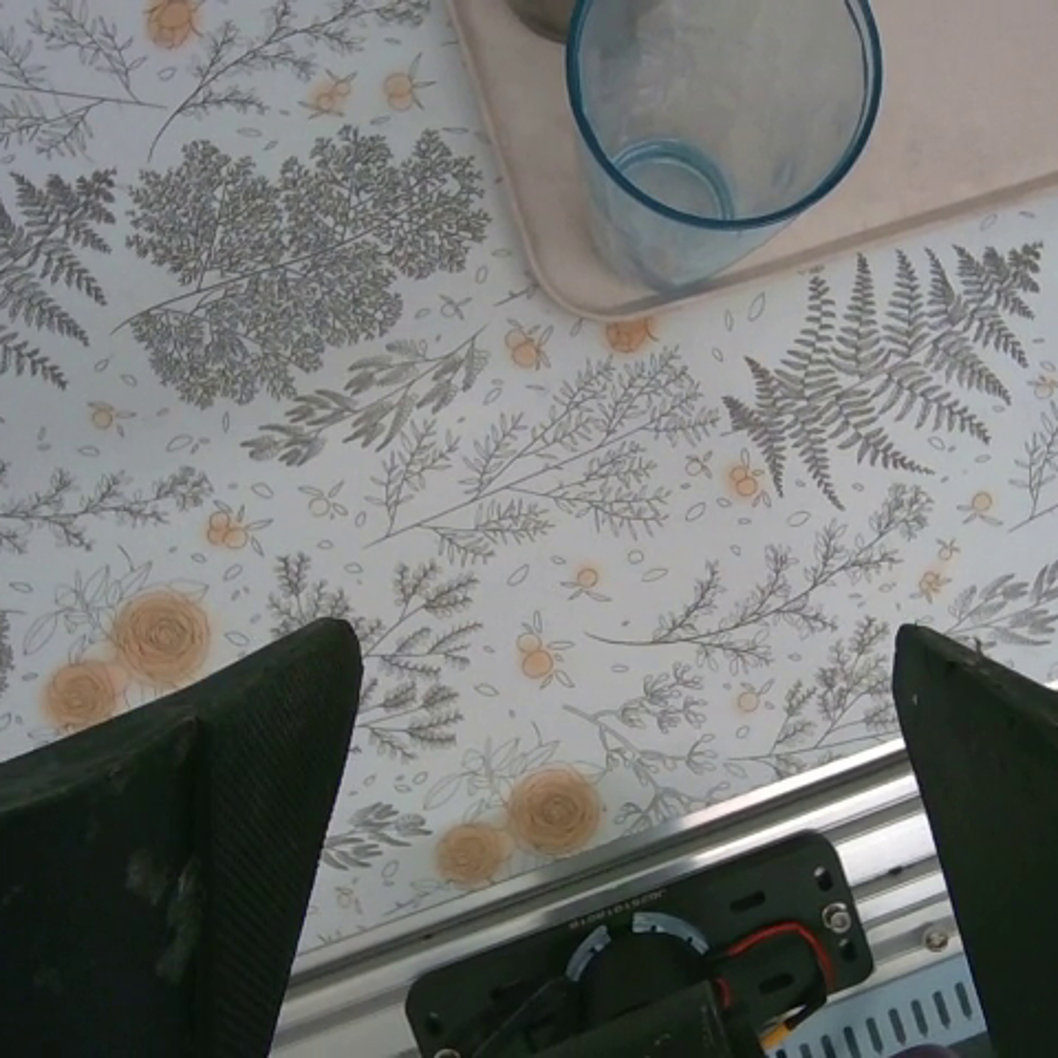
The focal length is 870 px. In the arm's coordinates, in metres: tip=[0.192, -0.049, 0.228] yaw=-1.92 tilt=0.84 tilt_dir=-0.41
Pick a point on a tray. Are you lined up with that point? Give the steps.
Tray: pixel (1012, 98)
Spot straight below the gripper: (589, 559)
Offset right in the picture: about 0.182 m
Offset up in the picture: about 0.199 m
Picture right, in the arm's axes = (cos(yaw), sin(yaw)) = (cos(-1.92), sin(-1.92)) = (-0.342, -0.940)
Picture up, in the arm's axes = (-sin(yaw), cos(yaw)) = (0.940, -0.342)
Move = offset right * picture right + offset up * picture up = 0.182 * (-0.342, -0.940) + 0.199 * (0.940, -0.342) = (0.125, -0.239) m
Target = tip + move = (0.192, -0.049) + (0.125, -0.239) = (0.317, -0.288) m
Length of the move = sqrt(0.125^2 + (-0.239)^2) = 0.270 m
Lined up (within 0.02 m)? 0.270 >= 0.02, so no
